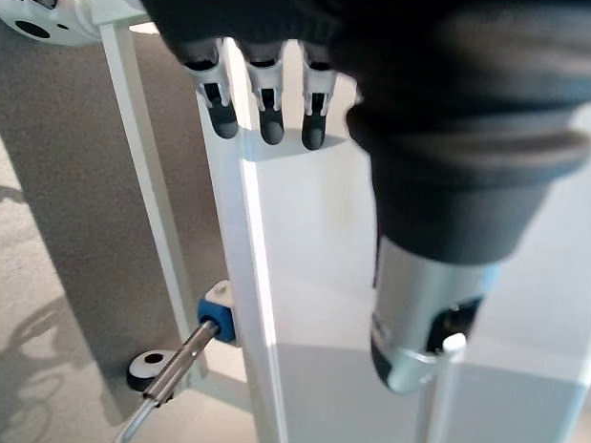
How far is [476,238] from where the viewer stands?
60mm

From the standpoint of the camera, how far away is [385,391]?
225mm

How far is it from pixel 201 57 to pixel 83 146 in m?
0.47

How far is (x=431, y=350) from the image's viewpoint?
7.6 cm

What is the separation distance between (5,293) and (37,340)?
0.297 ft

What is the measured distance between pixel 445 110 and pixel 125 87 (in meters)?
0.45

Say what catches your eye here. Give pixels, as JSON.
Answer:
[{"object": "caster wheel", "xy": [142, 369]}, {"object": "crank shaft", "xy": [177, 370]}]

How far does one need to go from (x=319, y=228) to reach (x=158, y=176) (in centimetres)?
31.4

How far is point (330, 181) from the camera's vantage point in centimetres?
19.8

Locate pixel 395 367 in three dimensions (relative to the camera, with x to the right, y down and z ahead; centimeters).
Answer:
(2.9, 4.2, 8.3)

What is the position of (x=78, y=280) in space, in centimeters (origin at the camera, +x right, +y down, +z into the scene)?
(-35.8, 9.8, 49.8)

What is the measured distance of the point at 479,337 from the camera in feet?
0.60

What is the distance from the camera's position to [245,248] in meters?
0.24

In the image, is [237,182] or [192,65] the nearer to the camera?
[192,65]

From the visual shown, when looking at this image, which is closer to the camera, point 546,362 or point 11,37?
point 546,362

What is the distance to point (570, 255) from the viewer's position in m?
0.15

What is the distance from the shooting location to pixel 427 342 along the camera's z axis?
0.07m

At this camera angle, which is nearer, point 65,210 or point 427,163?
point 427,163
